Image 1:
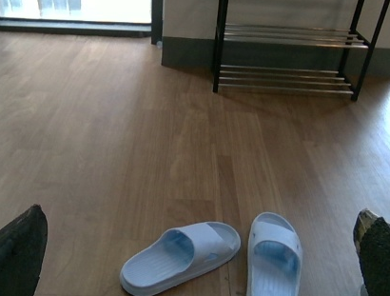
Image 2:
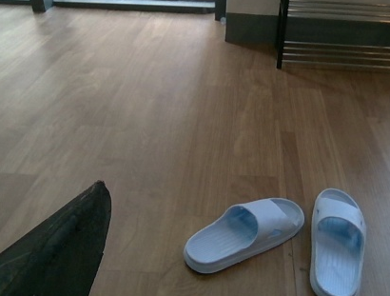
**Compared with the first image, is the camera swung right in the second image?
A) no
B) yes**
A)

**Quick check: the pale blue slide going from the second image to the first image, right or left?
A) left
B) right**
A)

